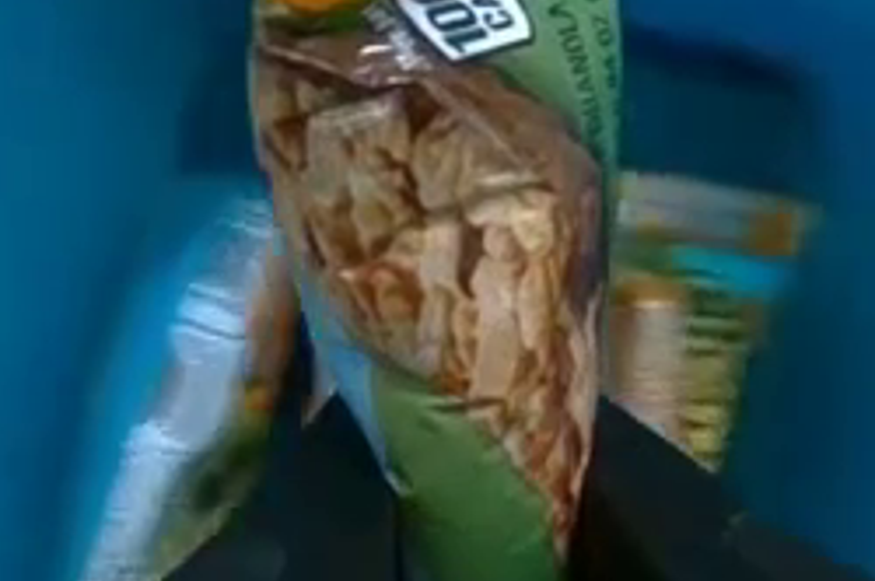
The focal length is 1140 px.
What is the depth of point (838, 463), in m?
0.141
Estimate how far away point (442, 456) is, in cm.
7.6
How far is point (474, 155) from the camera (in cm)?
7.7
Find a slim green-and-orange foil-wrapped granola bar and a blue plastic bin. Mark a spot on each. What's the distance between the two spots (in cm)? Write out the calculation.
Slim green-and-orange foil-wrapped granola bar: at (442, 215), depth ≈ 7.6 cm
Blue plastic bin: at (40, 250), depth ≈ 16.8 cm
Gap across the image ≈ 5.2 cm
Depth gap = 16.8 − 7.6 = 9.2 cm
Distance = √(gap across the image² + depth gap²) = √(5.2² + 9.2²) = 10.6 cm
